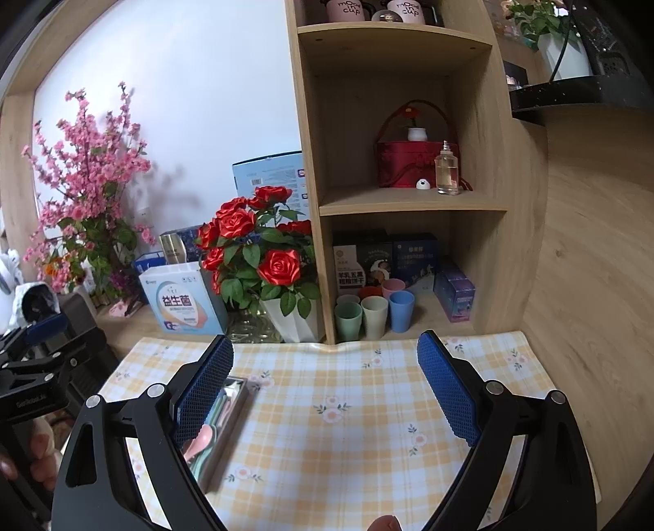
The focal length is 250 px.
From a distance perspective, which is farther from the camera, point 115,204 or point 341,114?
point 115,204

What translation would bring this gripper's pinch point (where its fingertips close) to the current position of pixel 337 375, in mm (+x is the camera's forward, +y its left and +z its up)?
(409, -32, -199)

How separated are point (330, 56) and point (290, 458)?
861 millimetres

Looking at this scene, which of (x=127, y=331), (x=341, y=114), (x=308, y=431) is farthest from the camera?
(x=127, y=331)

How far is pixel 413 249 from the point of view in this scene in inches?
30.50

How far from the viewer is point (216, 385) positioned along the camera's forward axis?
91 mm

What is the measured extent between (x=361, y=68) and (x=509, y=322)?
2.681ft

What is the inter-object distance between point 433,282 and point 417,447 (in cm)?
58.9

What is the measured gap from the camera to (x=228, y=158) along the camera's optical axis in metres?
0.789

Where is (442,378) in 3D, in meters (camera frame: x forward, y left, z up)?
(0.085, -0.047, -0.043)

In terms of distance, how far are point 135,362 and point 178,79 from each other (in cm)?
103.8

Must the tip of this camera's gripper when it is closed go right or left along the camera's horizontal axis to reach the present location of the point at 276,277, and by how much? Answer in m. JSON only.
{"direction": "left", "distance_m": 0.087}

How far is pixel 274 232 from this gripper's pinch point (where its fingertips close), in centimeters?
36.2

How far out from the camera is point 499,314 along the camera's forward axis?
0.534 m

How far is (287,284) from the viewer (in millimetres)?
466

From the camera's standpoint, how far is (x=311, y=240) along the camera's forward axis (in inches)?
23.11

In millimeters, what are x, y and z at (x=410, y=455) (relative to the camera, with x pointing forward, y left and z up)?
(331, -153, -318)

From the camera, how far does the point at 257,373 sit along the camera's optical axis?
564 mm

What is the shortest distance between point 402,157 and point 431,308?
47.0 centimetres

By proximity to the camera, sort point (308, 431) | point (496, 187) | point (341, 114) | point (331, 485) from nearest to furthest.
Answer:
point (331, 485), point (308, 431), point (496, 187), point (341, 114)

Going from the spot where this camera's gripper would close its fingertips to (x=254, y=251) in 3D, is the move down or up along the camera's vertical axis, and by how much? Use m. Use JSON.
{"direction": "up", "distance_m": 0.072}

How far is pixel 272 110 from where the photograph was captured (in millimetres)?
708

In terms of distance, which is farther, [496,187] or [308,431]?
[496,187]

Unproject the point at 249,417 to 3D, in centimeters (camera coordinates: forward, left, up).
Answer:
(44.2, 15.0, -30.1)

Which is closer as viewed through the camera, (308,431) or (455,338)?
(308,431)

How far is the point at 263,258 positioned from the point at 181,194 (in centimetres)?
65.2

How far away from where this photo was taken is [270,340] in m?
0.711
